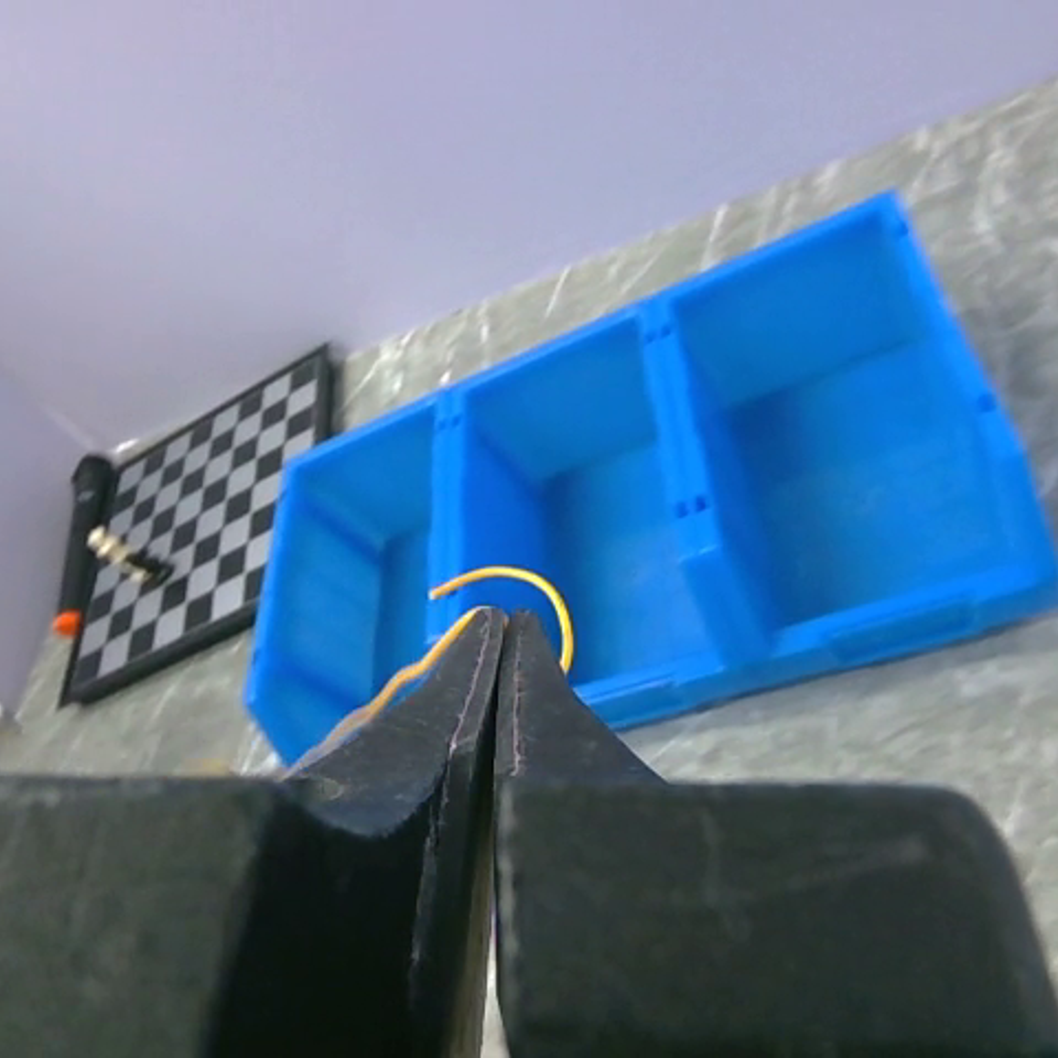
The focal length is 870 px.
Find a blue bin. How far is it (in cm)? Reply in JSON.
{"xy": [763, 472], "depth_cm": 57.3}
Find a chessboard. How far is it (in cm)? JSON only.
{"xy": [195, 497], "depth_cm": 88.3}
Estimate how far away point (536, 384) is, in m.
0.591
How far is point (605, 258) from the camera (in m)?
0.783
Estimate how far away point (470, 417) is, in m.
0.591
